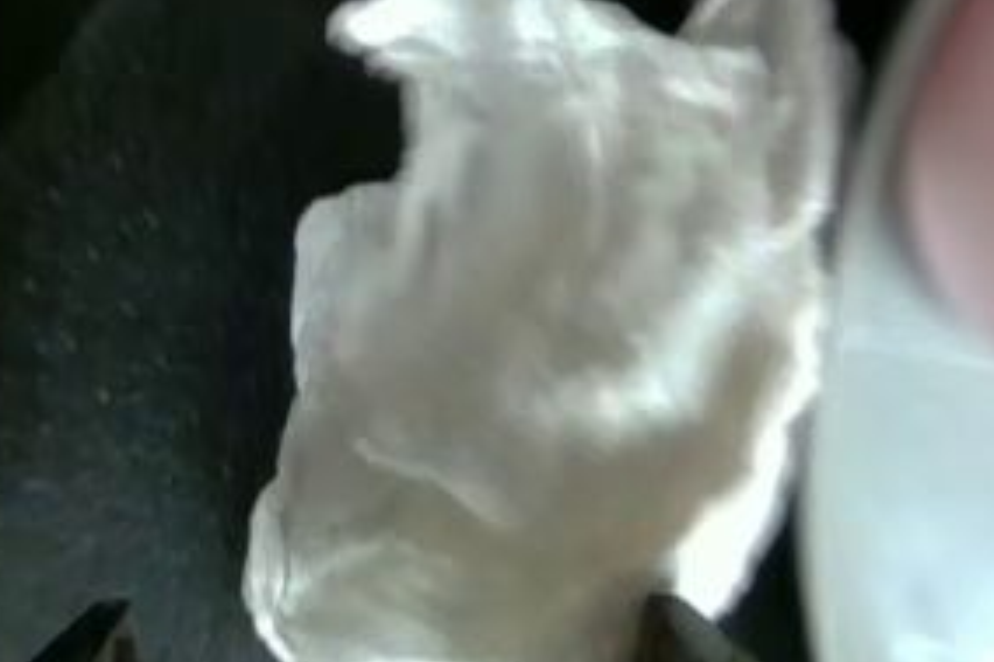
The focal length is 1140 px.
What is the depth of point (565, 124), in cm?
10.4
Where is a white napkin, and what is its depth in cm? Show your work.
Location: (554, 288)
Opposite edges: (320, 201), (822, 279)
Size in pixels = √((822 - 320)² + (279 - 201)²) = 508 px
Physical size ≈ 4.8 cm
Distance = focal length · physical size / size in pixels = 1140 · 4.8 / 508 = 10.8 cm
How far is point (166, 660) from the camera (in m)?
0.12
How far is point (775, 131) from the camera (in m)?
0.10
